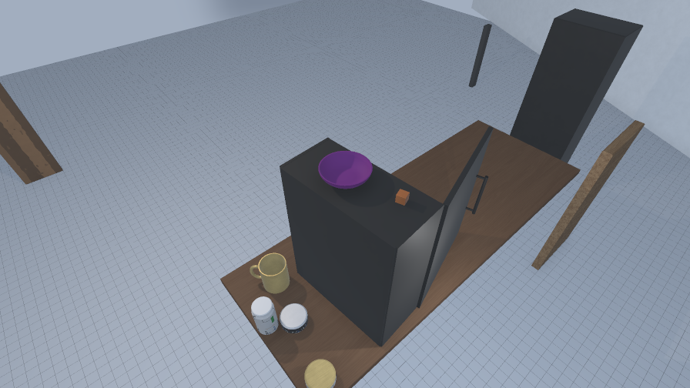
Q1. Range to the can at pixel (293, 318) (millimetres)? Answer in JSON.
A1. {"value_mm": 1086}

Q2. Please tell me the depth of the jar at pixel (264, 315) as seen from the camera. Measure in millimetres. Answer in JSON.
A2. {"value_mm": 1004}

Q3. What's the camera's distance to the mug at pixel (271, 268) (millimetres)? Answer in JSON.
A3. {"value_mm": 1223}

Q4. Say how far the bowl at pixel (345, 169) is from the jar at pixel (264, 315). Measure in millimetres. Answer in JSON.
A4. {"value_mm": 471}

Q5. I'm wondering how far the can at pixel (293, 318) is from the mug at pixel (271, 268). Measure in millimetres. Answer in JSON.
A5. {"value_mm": 208}

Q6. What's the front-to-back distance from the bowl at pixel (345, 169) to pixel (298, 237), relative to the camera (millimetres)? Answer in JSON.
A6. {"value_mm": 169}

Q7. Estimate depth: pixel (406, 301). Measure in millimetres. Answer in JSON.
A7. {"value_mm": 1010}

